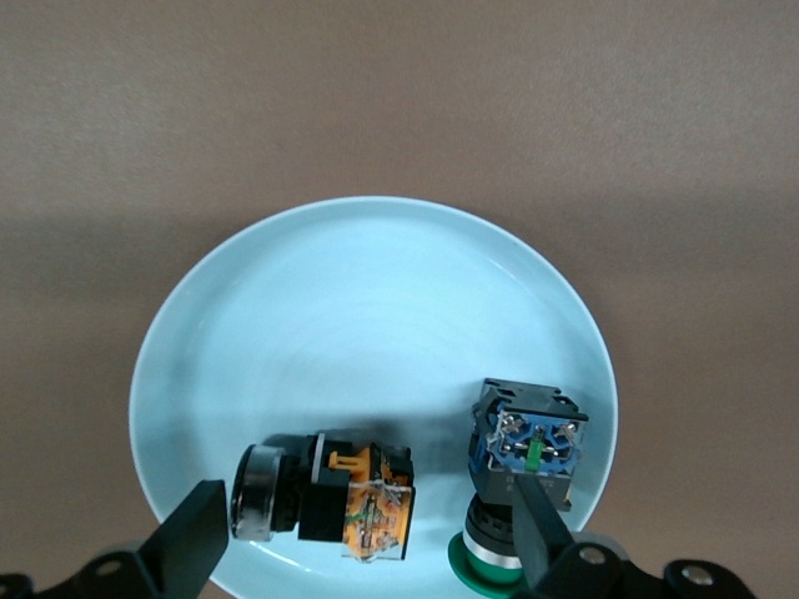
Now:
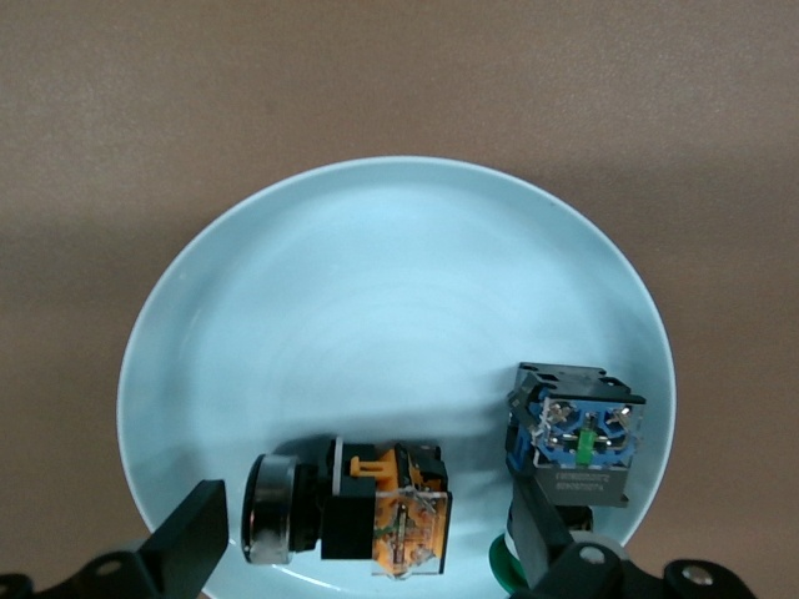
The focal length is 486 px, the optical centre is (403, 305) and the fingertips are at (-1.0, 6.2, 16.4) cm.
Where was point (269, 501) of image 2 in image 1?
[255, 485]
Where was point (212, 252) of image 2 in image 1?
[222, 266]
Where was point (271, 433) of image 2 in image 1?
[262, 426]
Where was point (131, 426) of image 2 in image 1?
[141, 411]
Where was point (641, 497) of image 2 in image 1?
[584, 503]
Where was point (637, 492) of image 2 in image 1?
[580, 498]
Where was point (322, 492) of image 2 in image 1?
[302, 480]
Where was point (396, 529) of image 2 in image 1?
[365, 517]
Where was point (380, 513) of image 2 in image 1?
[351, 502]
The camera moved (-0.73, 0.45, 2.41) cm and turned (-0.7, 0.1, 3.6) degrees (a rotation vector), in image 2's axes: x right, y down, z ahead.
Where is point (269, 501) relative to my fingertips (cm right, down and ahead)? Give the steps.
Match in image 1: (255, 485)
Lens distortion: small
With the camera's turn undone = (255, 485) rotated by (0.7, -0.1, -3.6) degrees = (266, 487)
Shift in y = 487 - 501 = -14 px
Pixels from centre = 487 - 305 = 182 px
Depth = (focal length · move down - pixels from centre · move ahead) / shift = (486 · 0.45 - 182 · 2.41) / (-14) = (218.7 - 438.62) / (-14) = -219.92 / (-14) = 15.7 cm
Right of the camera = (x - centre x) · depth / focal length = (269 - 403) · 15.7 / 486 = -4.3 cm
Down from the camera = (y - centre y) · depth / focal length = (501 - 305) · 15.7 / 486 = 6.3 cm
From the fingertips = (right, down, depth) - fingertips = (-4.3, 6.3, 15.7) - (-1.0, 6.2, 16.4) = (-3.3, 0.1, -0.7) cm
Is that point where the fingertips would close? maybe
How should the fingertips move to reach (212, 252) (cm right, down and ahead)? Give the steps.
Match in image 1: (222, 266)
Lens distortion: small
With the camera's turn undone = (222, 266) rotated by (0.7, -0.1, -3.6) degrees = (219, 271)
Shift in y = 271 - 252 = 19 px
Pixels from centre = 271 - 305 = -34 px
Depth = (focal length · move down - pixels from centre · move ahead) / shift = (486 · 0.45 - (-34) · 2.41) / 19 = (218.7 - (-81.94)) / 19 = 300.64 / 19 = 15.8 cm
Right of the camera = (x - centre x) · depth / focal length = (212 - 403) · 15.8 / 486 = -6.2 cm
Down from the camera = (y - centre y) · depth / focal length = (252 - 305) · 15.8 / 486 = -1.7 cm
From the fingertips = (right, down, depth) - fingertips = (-6.2, -1.7, 15.8) - (-1.0, 6.2, 16.4) = (-5.2, -7.9, -0.6) cm
Is that point where the fingertips would close? no
